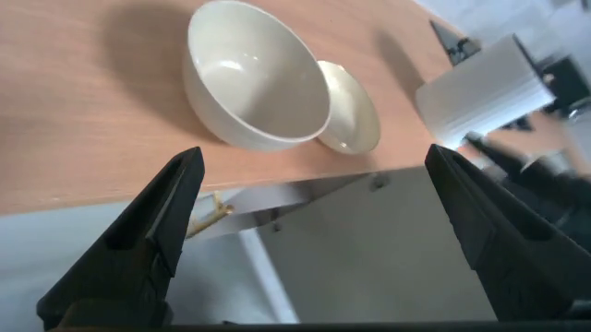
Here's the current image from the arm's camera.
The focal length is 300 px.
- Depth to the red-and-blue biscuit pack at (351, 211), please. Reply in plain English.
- I can't find the red-and-blue biscuit pack in this picture.
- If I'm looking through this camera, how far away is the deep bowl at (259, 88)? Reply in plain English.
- Somewhere near 12.8 inches.
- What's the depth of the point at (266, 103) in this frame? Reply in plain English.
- Around 12.7 inches.
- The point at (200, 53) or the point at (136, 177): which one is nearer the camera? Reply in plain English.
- The point at (136, 177), it seems.
